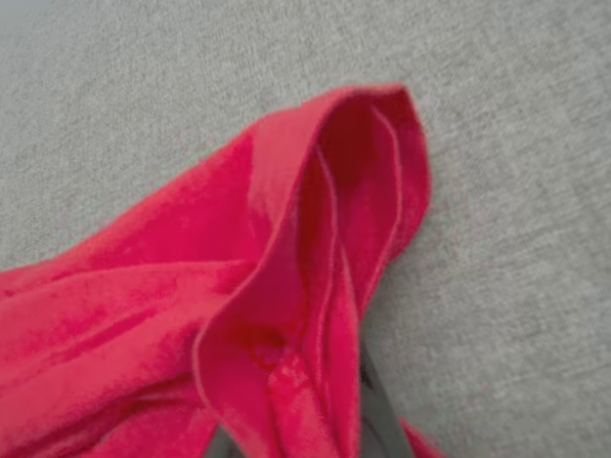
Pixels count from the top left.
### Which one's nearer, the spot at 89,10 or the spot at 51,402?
the spot at 51,402

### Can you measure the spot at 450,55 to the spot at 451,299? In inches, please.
2.3 inches

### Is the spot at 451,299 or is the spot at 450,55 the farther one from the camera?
the spot at 450,55

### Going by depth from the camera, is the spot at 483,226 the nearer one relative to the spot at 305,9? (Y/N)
Y

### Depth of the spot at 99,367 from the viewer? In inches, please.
3.8 inches

